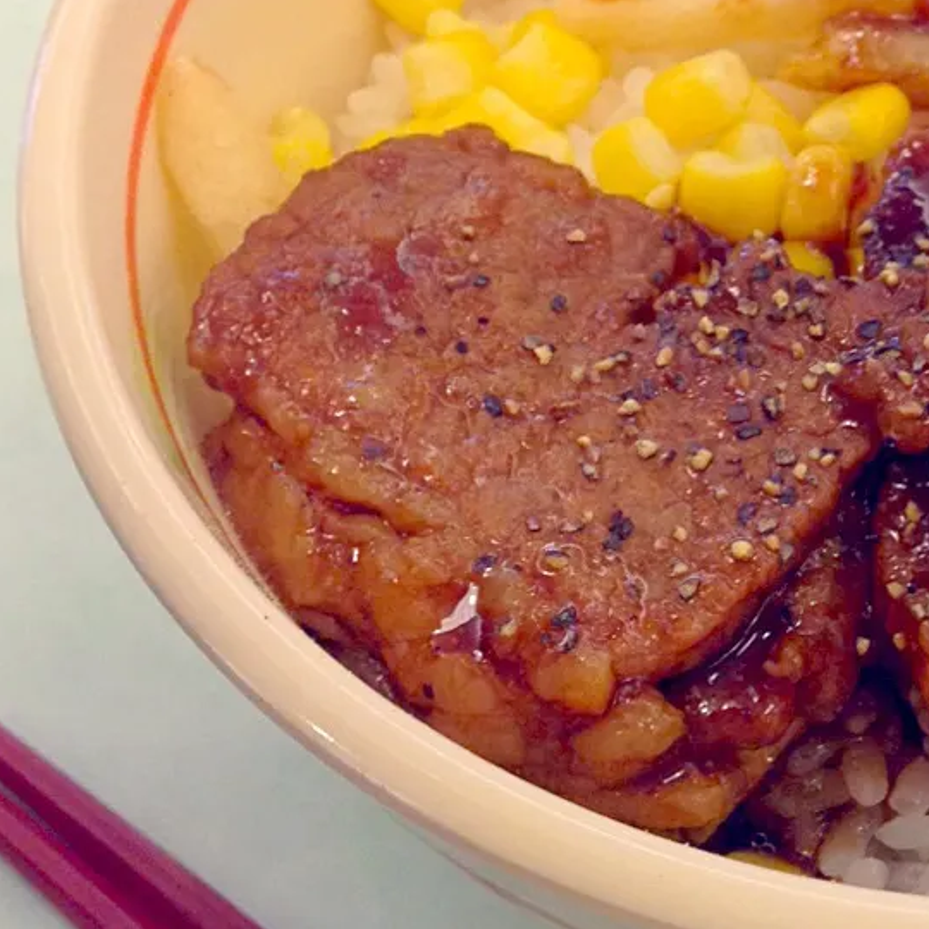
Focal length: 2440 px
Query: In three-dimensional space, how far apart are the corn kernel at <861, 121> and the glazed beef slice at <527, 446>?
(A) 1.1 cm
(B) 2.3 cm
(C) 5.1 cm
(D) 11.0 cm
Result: (C) 5.1 cm
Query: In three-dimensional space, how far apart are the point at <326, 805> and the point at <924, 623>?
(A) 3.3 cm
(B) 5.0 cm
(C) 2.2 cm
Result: (B) 5.0 cm
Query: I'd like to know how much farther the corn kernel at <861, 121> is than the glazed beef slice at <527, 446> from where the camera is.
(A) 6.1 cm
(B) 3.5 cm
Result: (B) 3.5 cm
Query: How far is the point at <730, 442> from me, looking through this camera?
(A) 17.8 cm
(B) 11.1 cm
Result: (A) 17.8 cm
